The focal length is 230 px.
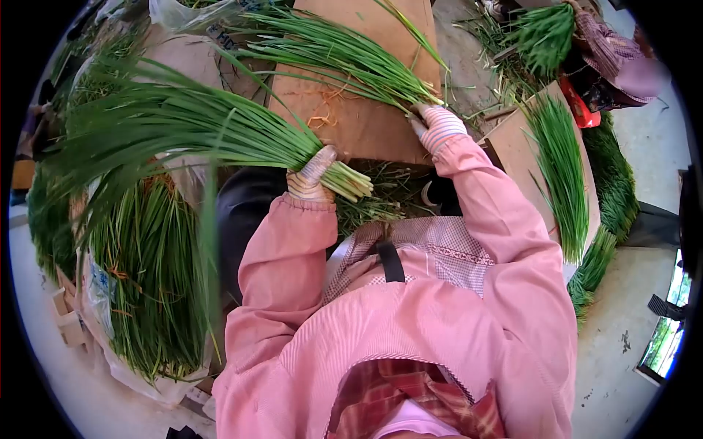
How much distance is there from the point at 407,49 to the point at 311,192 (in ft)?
1.305

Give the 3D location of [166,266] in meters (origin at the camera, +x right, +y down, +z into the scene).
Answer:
(-0.351, 0.082, 0.306)

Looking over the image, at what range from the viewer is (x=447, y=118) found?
316 millimetres

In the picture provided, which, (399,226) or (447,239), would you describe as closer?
(447,239)

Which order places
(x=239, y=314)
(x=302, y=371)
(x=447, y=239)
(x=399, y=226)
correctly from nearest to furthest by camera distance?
1. (x=302, y=371)
2. (x=239, y=314)
3. (x=447, y=239)
4. (x=399, y=226)

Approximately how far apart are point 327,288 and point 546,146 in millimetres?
608

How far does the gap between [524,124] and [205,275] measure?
0.762m

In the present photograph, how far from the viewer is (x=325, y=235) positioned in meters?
0.304

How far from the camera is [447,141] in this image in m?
0.316

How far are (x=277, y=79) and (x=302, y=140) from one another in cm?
21.8

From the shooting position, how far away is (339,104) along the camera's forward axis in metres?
0.381

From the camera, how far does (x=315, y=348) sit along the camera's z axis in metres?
0.200

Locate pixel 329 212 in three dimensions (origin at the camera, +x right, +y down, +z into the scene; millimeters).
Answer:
(-35, -14, 312)

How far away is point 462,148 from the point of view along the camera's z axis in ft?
0.984

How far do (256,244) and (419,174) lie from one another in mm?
654

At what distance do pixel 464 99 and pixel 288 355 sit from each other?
3.379 feet

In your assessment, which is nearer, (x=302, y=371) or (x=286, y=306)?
(x=302, y=371)

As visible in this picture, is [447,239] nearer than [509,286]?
No

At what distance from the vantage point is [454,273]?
390mm

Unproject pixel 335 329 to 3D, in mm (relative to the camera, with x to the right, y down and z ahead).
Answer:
(-21, 119, 230)

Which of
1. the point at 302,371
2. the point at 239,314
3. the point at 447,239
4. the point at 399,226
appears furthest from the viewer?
the point at 399,226

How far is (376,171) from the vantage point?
0.768 meters

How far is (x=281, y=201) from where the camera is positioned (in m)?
0.302
